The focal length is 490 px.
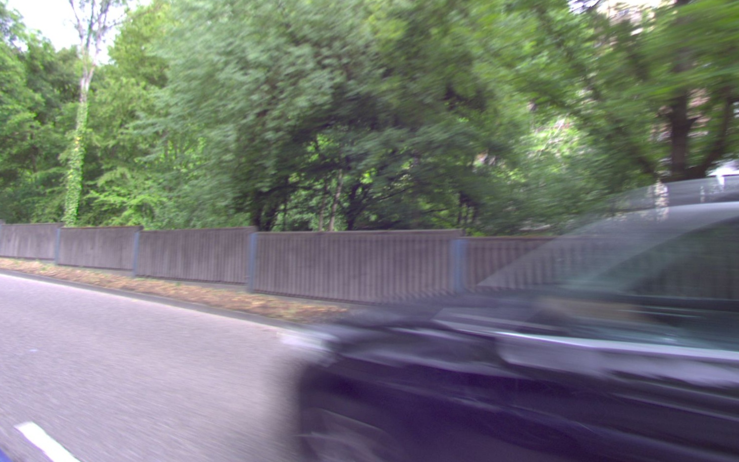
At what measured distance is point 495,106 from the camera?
1399cm

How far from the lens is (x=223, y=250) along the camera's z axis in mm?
8899

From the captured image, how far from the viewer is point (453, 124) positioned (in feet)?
28.1

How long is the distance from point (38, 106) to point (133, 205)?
467 inches

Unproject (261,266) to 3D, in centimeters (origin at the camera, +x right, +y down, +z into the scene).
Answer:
(-175, 55, 817)

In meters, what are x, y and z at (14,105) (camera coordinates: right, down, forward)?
(-18.00, -6.20, 25.42)

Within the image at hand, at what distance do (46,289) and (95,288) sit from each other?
5.04 feet

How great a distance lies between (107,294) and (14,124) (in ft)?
65.9

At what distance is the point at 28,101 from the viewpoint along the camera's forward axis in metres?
27.7

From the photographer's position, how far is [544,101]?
30.9 feet

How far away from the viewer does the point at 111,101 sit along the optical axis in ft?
74.6

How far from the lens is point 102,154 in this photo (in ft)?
85.9

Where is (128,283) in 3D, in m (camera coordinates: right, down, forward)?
(-5.10, 1.07, 10.67)

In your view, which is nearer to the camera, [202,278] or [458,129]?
[458,129]

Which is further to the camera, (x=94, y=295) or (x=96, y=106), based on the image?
(x=96, y=106)

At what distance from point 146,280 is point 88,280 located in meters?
1.98

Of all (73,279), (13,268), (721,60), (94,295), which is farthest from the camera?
(13,268)

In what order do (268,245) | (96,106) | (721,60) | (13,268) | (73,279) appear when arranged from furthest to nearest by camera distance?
(96,106)
(13,268)
(73,279)
(268,245)
(721,60)

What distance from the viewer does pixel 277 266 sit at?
789cm

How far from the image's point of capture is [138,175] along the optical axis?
2483 centimetres

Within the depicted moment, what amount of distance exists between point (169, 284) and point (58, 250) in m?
5.36

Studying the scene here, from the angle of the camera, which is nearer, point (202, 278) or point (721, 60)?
point (721, 60)

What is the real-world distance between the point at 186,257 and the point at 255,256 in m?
2.15
